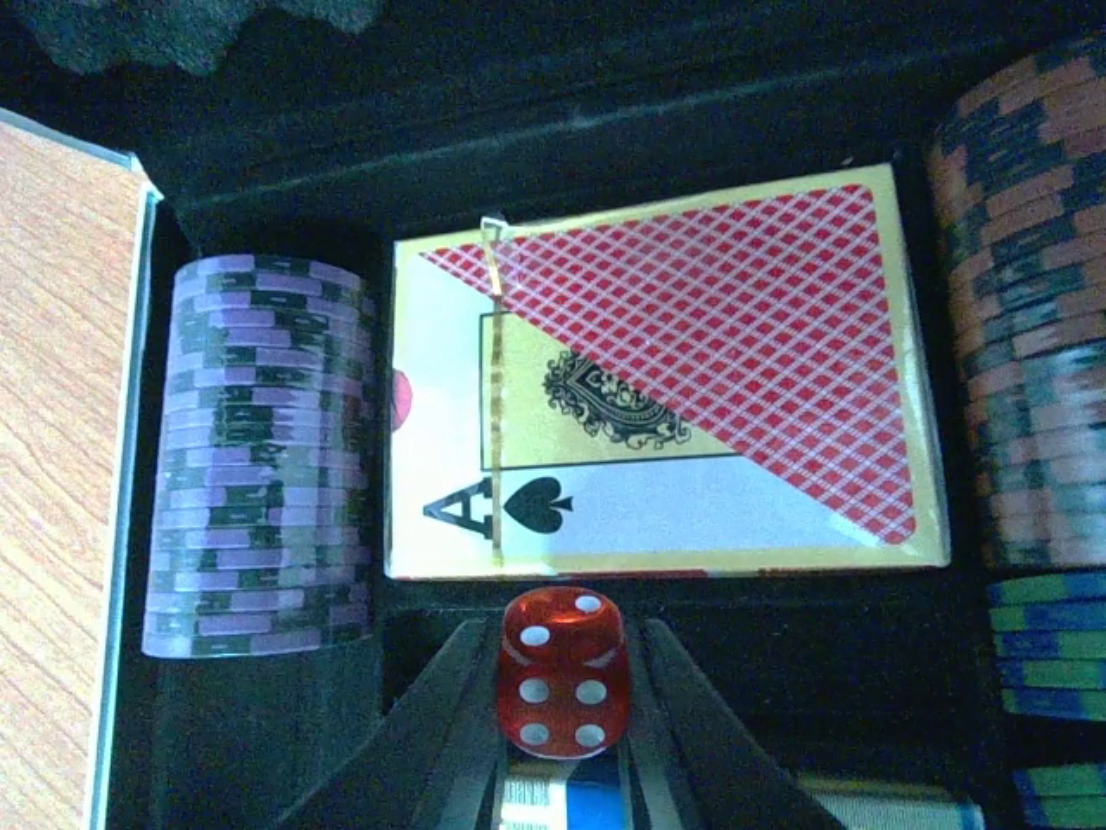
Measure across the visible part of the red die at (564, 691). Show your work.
True size ≈ 2.1 cm
Opposite edges: (564, 587), (564, 758)
Apparent size = 758 - 587 = 171 px
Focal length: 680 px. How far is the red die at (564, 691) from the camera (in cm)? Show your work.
Distance from the camera = focal length * true size / apparent size = 680 * 2.1 / 171 = 8.4 cm
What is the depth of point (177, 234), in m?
0.14
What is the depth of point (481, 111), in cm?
11.6
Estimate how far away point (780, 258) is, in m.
0.11
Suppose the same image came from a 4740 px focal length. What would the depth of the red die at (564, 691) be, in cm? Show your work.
Distance from the camera = focal length * true size / apparent size = 4740 * 2.1 / 171 = 58.2 cm
